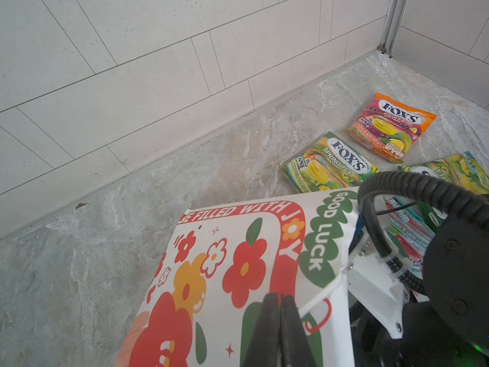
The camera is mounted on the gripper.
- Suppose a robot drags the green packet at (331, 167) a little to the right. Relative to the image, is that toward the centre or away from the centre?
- away from the centre
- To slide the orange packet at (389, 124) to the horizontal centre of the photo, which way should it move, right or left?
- left
